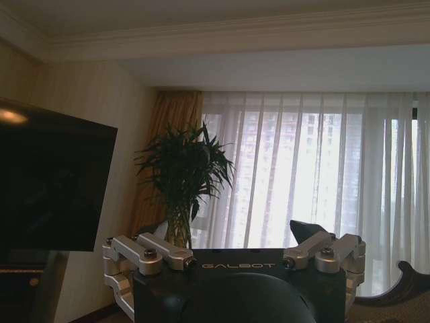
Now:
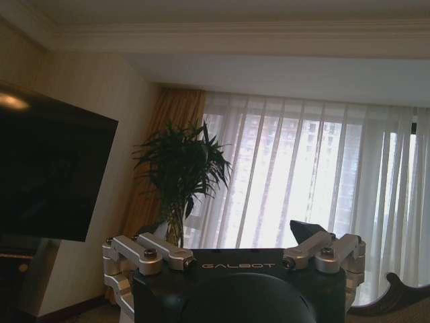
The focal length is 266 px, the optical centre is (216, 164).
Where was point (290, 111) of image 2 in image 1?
[289, 105]
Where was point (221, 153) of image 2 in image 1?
[222, 152]
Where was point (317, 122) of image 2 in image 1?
[316, 114]
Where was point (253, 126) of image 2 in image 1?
[252, 122]
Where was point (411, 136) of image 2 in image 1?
[412, 121]
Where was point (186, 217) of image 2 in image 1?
[192, 219]
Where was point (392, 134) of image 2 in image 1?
[393, 120]
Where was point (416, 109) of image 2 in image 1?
[416, 94]
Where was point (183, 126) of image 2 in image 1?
[183, 129]
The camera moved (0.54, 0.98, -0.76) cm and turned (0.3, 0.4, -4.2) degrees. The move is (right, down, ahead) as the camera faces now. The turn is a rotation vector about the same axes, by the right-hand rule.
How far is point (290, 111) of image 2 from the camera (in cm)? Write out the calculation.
In image 1: (289, 105)
Lens distortion: small
With the camera's turn undone = (289, 105) rotated by (-0.3, -0.4, 4.2) degrees = (291, 112)
Disparity in x = 291 − 290 = 1 px, too small to triangulate
Estimated depth ≈ 259.0 cm
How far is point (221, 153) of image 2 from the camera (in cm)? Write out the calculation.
In image 1: (222, 152)
Lens distortion: small
With the camera's turn undone = (222, 152) rotated by (-0.3, -0.4, 4.2) degrees = (221, 154)
Disparity in y = 154 − 153 = 1 px, too small to triangulate
Estimated depth ≈ 203.4 cm
